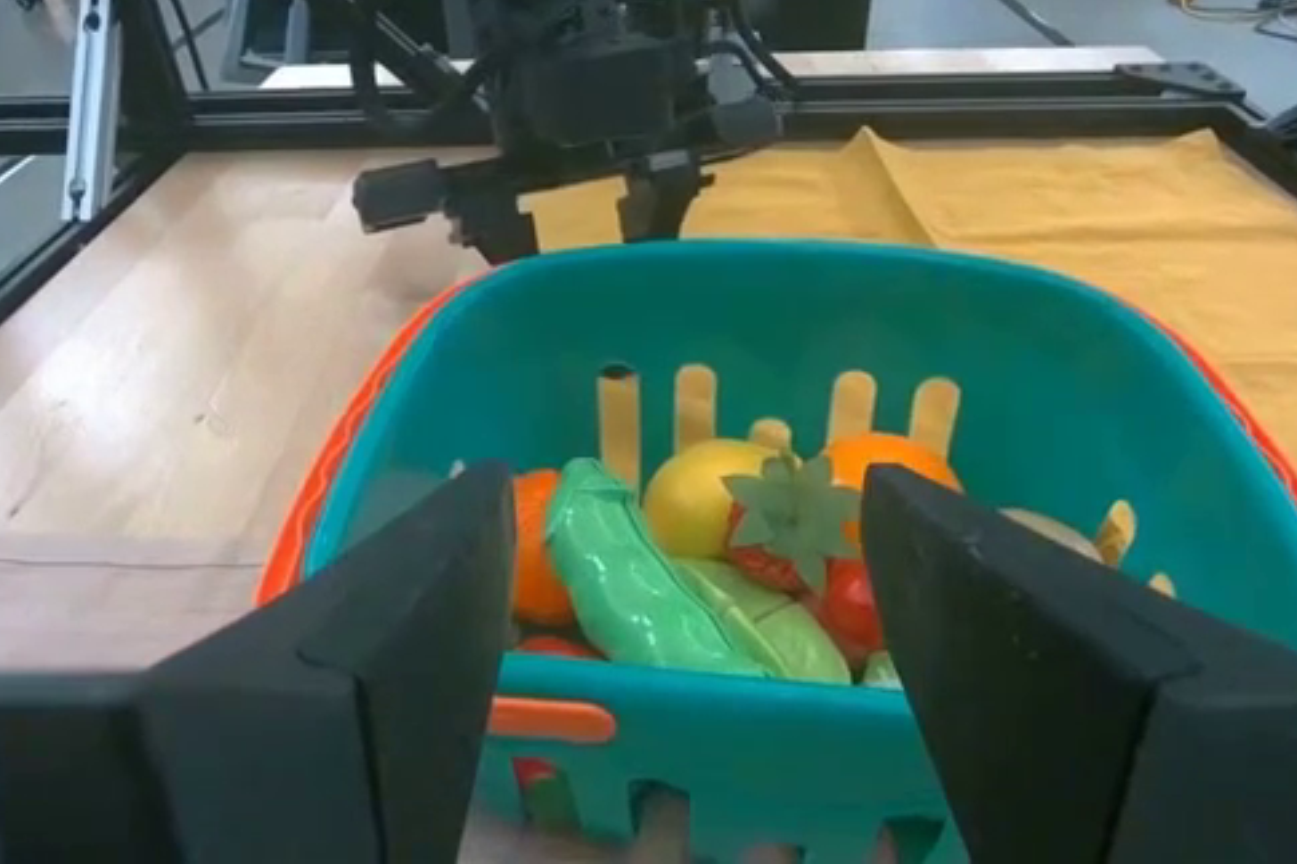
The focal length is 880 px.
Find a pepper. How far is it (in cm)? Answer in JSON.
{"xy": [648, 621], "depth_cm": 20.8}
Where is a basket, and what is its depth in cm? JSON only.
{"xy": [1100, 421], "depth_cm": 25.4}
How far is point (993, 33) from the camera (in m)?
2.953
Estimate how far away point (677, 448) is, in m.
0.301
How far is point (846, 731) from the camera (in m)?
0.144
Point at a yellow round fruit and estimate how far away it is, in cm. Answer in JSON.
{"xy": [691, 501], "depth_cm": 26.9}
